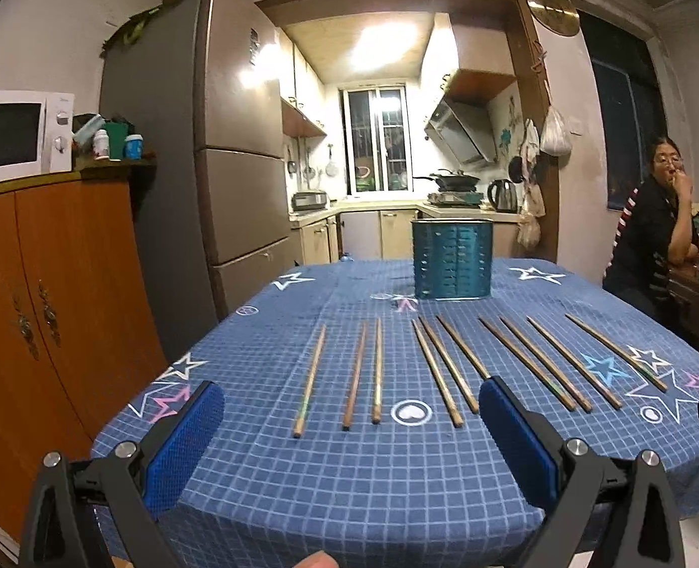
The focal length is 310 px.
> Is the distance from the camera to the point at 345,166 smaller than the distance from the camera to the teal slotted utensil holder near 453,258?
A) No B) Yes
A
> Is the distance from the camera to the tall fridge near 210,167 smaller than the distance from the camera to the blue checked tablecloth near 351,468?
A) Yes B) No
B
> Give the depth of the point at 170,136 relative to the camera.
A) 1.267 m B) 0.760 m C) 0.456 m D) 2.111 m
B
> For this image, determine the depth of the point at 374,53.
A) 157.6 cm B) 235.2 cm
B
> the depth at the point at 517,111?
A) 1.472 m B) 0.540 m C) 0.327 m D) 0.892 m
A
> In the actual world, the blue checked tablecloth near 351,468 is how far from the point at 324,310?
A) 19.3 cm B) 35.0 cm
B
